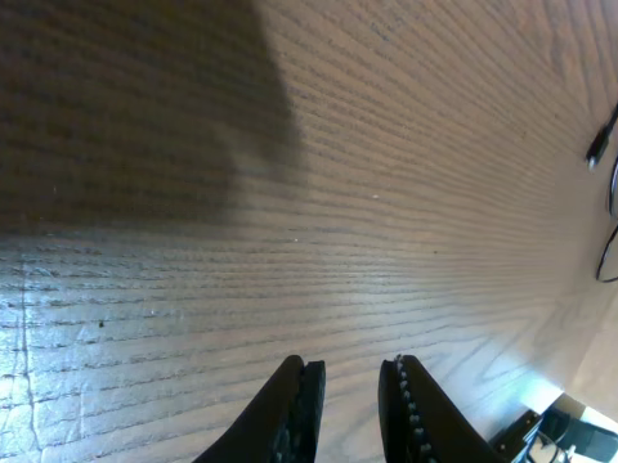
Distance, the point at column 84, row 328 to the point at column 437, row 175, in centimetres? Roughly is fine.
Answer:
14 cm
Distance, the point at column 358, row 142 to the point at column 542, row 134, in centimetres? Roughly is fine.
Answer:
16 cm
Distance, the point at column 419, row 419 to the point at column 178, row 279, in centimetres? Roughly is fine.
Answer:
7 cm
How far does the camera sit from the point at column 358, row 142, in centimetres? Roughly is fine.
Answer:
13 cm
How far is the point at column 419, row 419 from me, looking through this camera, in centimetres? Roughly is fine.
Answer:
7 cm
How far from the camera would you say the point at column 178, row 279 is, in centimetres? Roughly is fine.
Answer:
11 cm
